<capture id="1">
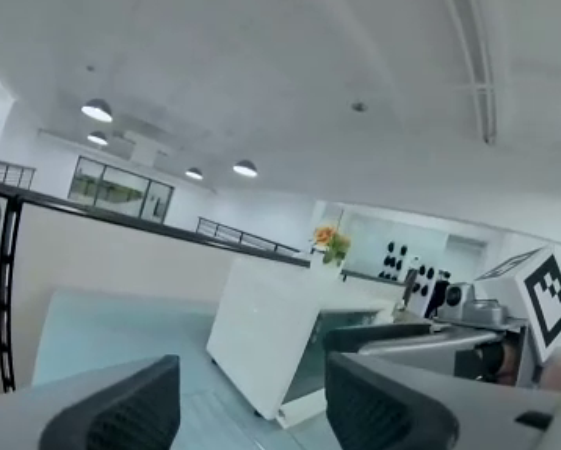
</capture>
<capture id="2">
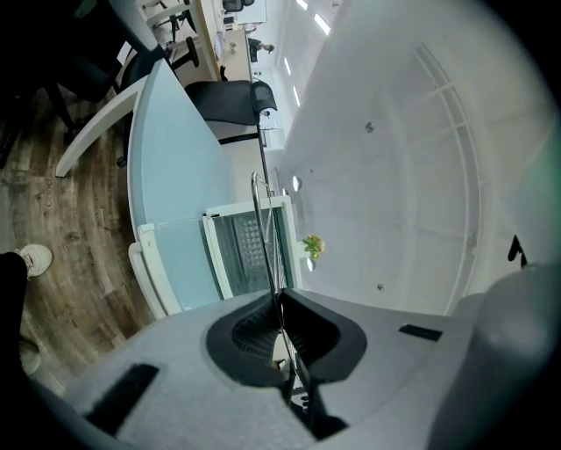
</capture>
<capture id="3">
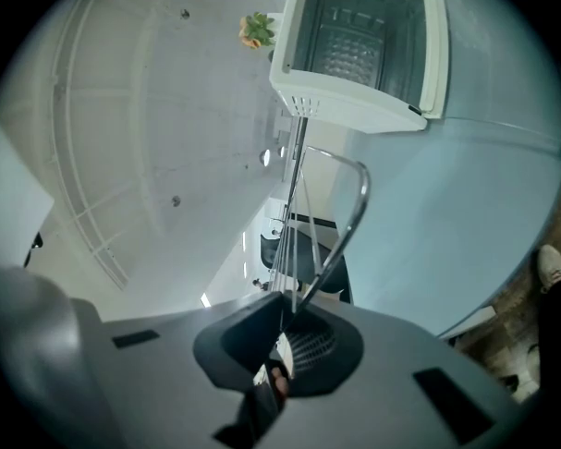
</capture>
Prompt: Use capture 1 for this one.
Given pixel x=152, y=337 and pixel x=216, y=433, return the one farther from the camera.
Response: Pixel x=152, y=337.

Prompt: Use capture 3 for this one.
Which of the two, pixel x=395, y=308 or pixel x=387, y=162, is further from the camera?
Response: Pixel x=387, y=162.

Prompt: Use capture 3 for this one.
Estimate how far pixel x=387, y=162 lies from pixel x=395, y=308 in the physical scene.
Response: 0.32 metres.

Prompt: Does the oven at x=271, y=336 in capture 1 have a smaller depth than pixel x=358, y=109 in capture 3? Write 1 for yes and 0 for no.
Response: 0

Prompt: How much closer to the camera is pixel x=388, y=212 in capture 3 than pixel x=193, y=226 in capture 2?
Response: 0.06 metres.

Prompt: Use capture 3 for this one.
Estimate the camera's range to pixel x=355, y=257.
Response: 0.36 metres.

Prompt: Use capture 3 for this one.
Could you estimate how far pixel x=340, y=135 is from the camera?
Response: 0.62 metres.

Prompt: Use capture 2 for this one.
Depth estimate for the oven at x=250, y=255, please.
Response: 0.63 metres.

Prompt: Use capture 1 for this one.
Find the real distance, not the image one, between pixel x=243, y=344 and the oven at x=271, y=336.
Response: 0.09 metres.

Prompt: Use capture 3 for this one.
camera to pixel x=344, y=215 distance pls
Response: 0.52 metres.

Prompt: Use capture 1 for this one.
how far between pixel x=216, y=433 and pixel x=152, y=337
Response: 0.31 metres.

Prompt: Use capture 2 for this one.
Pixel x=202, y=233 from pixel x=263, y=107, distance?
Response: 0.91 metres.

